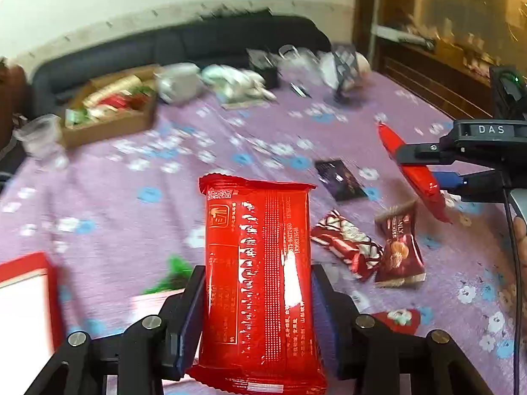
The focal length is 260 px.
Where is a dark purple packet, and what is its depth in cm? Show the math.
Location: (338, 180)
Endpoints: (323, 159), (353, 200)
Size in pixels = √((353 − 323)² + (200 − 159)²) = 51 px
Actual size ≈ 5.9 cm
Distance = focal length × actual size / size in pixels = 260 × 5.9 / 51 = 30.1 cm
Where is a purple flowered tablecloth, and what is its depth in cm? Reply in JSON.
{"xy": [121, 214], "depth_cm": 25.8}
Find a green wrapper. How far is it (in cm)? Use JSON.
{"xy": [172, 274], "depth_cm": 19.2}
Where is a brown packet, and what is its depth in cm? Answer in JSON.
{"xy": [397, 252], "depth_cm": 20.2}
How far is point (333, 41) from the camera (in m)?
1.608
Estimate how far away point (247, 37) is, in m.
1.268
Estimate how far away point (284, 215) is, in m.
0.122
